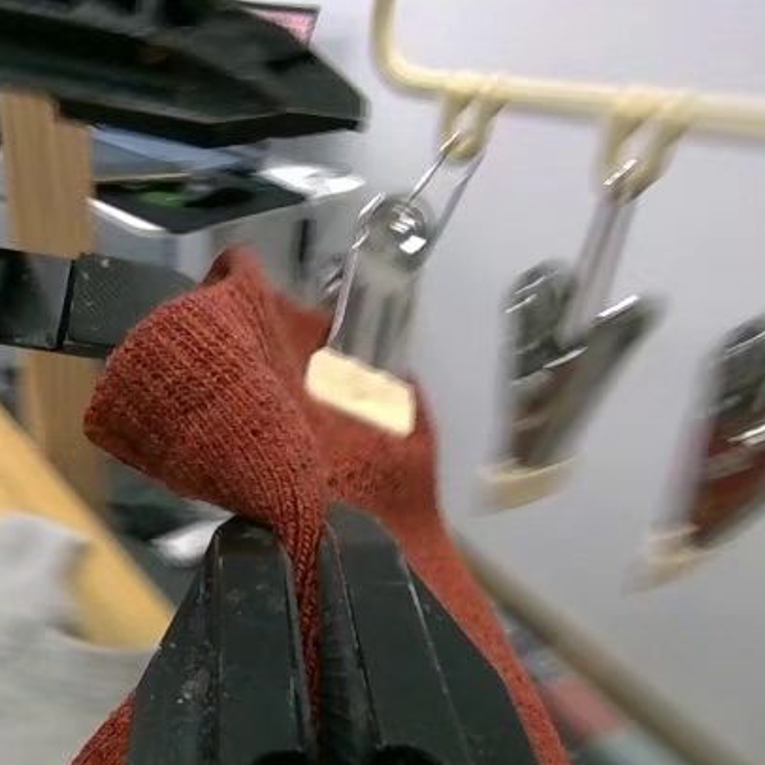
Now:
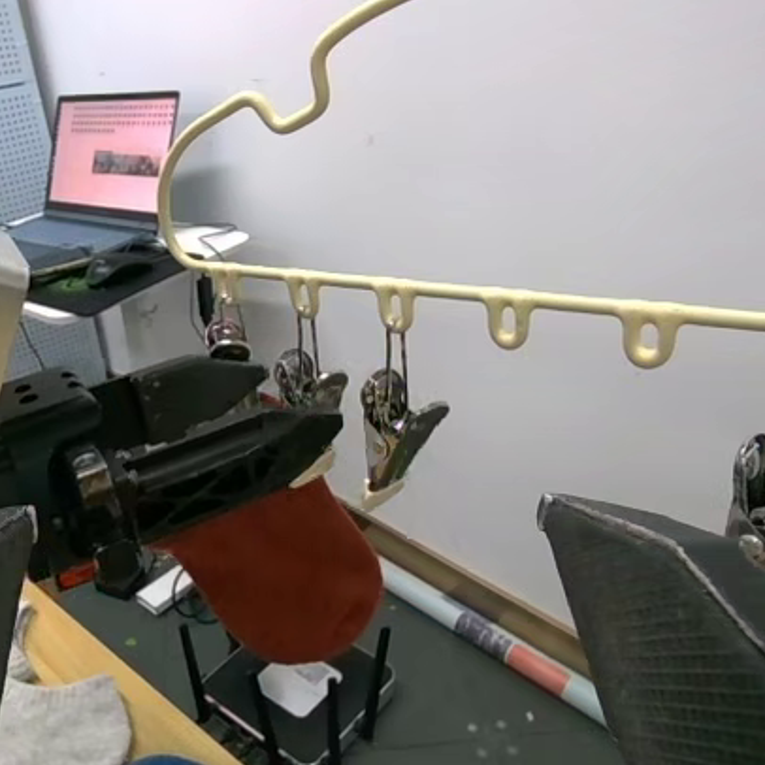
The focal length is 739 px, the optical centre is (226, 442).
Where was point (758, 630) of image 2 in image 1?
on the gripper
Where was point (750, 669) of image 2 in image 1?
on the gripper
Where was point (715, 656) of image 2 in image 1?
on the gripper
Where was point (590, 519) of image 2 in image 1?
on the gripper
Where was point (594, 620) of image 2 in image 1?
on the gripper
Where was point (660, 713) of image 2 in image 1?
on the gripper
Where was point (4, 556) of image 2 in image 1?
on the gripper
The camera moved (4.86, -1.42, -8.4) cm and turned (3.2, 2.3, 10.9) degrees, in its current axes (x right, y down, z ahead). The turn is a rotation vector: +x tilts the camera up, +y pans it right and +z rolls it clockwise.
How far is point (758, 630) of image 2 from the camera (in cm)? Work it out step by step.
In image 1: it moves with the camera, so can't triangulate
Estimated depth ≈ 6.5 cm
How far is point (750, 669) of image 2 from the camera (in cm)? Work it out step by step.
In image 1: it moves with the camera, so can't triangulate
Estimated depth ≈ 6.5 cm
